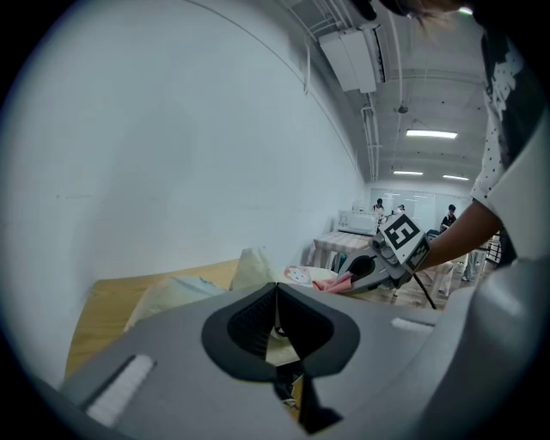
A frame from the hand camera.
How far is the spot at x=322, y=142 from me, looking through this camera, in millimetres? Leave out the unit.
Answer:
1159
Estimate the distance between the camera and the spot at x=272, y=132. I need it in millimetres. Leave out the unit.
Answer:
654
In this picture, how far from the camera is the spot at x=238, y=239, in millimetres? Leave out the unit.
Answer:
574
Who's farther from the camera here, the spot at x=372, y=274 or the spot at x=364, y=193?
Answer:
spot at x=364, y=193
